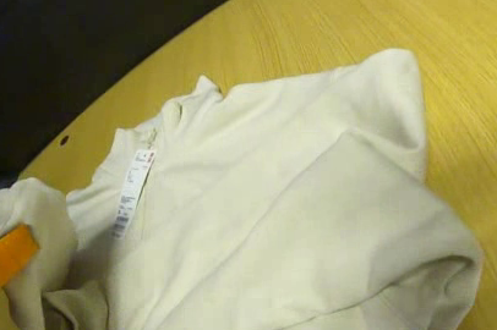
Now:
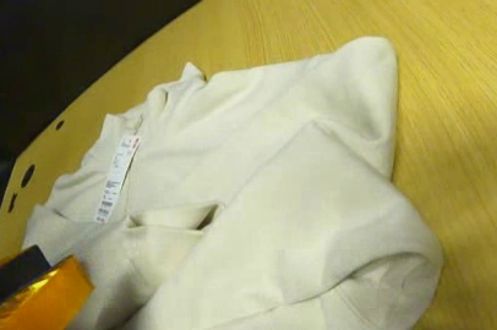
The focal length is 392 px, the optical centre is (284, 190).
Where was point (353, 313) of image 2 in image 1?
[397, 318]
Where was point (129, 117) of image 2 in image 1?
[141, 131]
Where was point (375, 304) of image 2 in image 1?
[418, 309]
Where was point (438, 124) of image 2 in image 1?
[463, 130]
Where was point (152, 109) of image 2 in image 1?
[166, 122]
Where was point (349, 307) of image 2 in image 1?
[393, 312]
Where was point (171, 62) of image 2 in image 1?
[181, 76]
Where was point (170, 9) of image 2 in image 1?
[177, 22]
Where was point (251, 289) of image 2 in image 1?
[290, 298]
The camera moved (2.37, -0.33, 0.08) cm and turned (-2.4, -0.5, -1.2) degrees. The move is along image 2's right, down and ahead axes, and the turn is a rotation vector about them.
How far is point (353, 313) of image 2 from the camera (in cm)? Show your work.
Same point in image 1: (397, 318)
Lens distortion: too large to triangulate
Estimated depth ≈ 19.9 cm
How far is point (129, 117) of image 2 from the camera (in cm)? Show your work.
Same point in image 1: (141, 131)
Lens distortion: too large to triangulate
Estimated depth ≈ 47.3 cm
